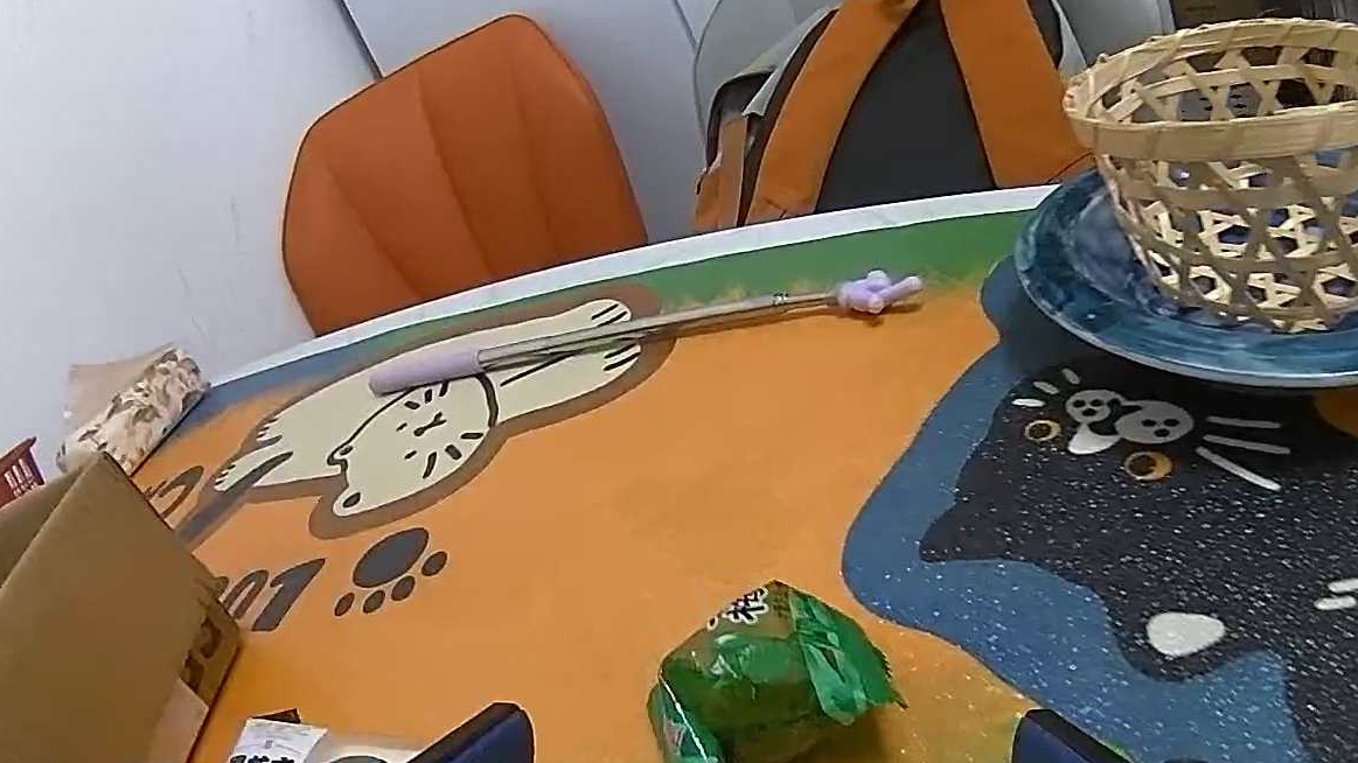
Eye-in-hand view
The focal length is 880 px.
If you had to point to where the cardboard box at x=63, y=656 isn't, would you point right or left of centre? -> right
If you guide a person facing the camera toward the cardboard box at x=63, y=656 by clock directions, with 12 straight ahead, is it closer to 3 o'clock or 9 o'clock? -> 3 o'clock
